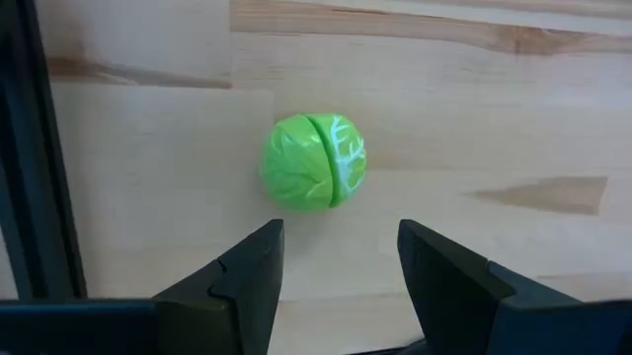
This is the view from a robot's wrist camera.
Scanning the image from left to right, is the green toy cabbage @ (313, 163) passed before the black frame rail @ (30, 148)?
Answer:
No
Sweeping the black frame rail @ (30, 148) farther from the green toy cabbage @ (313, 163): fingers go on which side of the black frame rail @ (30, 148), right or left, in the camera view?
Answer:
Right
